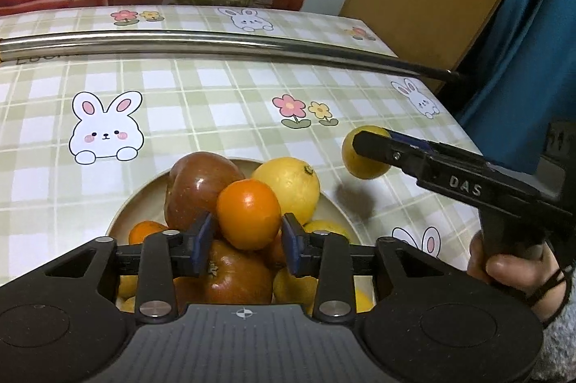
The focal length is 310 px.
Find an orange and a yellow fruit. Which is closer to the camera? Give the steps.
Orange: at (247, 205), depth ≈ 15.1 cm
Yellow fruit: at (292, 179), depth ≈ 19.7 cm
Depths: 15.1 < 19.7
Answer: orange
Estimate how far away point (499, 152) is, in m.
0.45
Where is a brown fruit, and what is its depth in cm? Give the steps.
Location: (200, 175)
Opposite edges: (166, 222), (221, 156)
Span in the image = √((221 - 166)² + (222 - 156)²) = 86 px
Actual span ≈ 5.5 cm
Distance = focal length × actual span / span in the image = 310 × 5.5 / 86 = 19.8 cm
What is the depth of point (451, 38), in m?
0.53
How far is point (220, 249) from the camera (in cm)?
15.7
